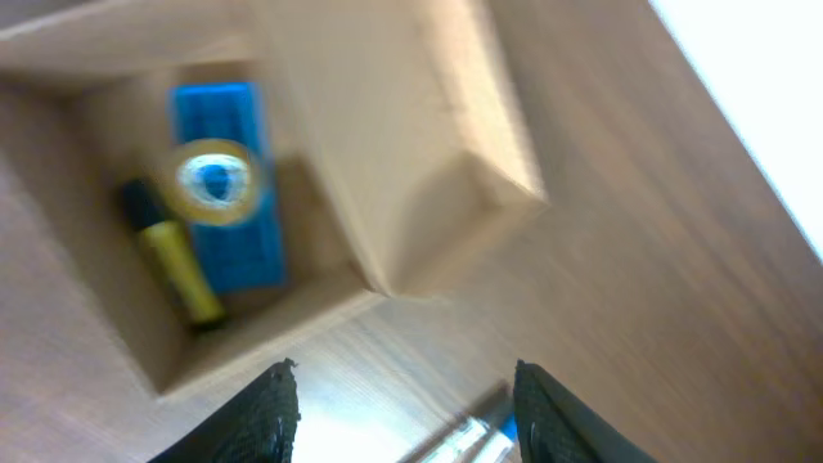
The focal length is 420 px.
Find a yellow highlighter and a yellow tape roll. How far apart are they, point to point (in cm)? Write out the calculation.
Yellow highlighter: at (161, 236), depth ≈ 28.5 cm
Yellow tape roll: at (210, 181), depth ≈ 27.2 cm
Offset across the image ≈ 5.4 cm
Depth offset = 28.5 − 27.2 = 1.3 cm
Total distance = √(offset across the image² + depth offset²) = √(5.4² + 1.3²) = 5.6 cm
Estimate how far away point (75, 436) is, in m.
0.305
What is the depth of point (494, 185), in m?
0.323
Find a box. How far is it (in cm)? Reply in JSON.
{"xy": [409, 184], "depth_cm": 27.7}
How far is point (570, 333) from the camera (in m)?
0.414
